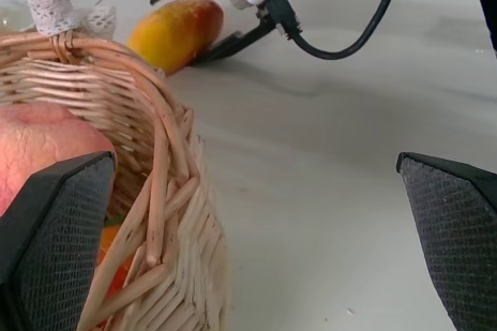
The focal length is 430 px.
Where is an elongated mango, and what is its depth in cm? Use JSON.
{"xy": [179, 30], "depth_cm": 33.6}
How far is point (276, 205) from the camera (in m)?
0.253
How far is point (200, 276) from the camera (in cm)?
15.3
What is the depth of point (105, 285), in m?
0.109
